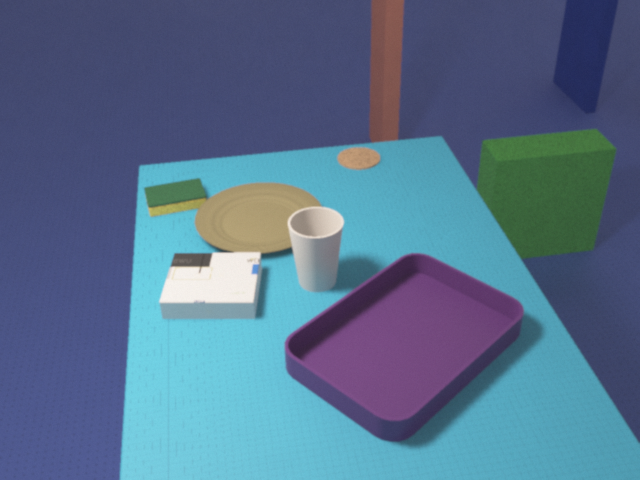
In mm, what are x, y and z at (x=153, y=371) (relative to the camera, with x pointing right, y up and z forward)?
(-232, -183, 1049)

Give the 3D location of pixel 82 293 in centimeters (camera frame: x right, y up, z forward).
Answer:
(-77.8, -17.5, 246.9)

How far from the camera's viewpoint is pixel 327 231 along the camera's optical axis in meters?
1.188

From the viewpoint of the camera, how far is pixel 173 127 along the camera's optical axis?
3.437 m

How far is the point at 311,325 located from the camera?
3.510 feet

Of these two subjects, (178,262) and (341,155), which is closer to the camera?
(178,262)

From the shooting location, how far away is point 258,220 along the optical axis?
1.345 meters

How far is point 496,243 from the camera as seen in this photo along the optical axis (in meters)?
1.279

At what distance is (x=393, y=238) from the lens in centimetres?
129.8

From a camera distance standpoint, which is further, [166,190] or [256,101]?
[256,101]

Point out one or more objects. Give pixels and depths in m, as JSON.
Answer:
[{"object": "cup", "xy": [316, 250], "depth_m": 1.124}, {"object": "coaster", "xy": [358, 158], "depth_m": 1.522}]

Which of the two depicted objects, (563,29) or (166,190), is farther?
(563,29)

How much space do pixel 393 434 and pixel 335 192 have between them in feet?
1.958

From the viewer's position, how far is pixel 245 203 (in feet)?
4.566

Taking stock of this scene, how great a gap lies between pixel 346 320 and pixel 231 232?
0.305 meters

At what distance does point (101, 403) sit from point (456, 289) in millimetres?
1270

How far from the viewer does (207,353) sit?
3.531ft

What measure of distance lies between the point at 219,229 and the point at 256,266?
166mm
